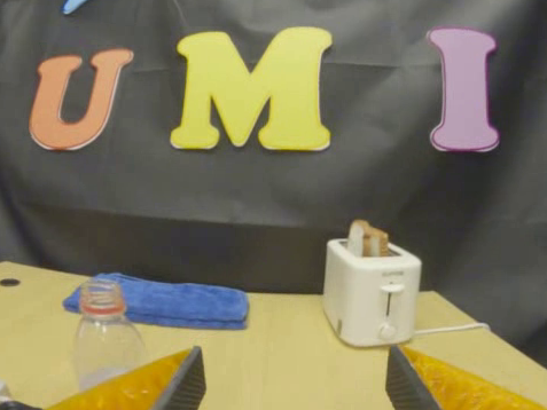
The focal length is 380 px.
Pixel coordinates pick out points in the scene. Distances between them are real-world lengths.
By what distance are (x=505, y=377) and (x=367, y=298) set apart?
9.16 inches

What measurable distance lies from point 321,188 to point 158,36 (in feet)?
1.830

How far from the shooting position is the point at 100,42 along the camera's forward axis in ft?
2.628

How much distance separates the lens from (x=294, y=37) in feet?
2.264

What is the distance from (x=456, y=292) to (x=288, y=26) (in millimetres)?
716

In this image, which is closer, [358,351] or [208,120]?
[358,351]

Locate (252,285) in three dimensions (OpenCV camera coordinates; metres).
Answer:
(-0.044, 0.189, 0.748)

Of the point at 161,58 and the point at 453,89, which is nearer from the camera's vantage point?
the point at 453,89

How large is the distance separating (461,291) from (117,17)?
1.098m

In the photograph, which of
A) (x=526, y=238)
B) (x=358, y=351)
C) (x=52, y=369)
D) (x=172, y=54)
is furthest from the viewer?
(x=172, y=54)

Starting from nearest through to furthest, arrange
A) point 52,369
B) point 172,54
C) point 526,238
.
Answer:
point 52,369 < point 526,238 < point 172,54

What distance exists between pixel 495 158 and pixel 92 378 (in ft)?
2.328

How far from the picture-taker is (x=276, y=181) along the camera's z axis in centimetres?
70.8

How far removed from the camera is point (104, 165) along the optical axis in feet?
2.567

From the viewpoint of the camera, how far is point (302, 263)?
0.719 metres

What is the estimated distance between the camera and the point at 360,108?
0.665 metres

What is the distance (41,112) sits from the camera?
0.829 metres

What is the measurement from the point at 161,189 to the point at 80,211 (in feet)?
0.750

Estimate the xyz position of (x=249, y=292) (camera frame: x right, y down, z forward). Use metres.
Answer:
(-0.052, 0.207, 0.752)

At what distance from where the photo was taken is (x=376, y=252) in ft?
1.825

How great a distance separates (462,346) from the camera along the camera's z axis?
46.9cm

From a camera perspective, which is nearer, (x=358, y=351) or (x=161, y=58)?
(x=358, y=351)

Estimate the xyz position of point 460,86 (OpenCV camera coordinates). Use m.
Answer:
(0.346, -0.251, 0.597)
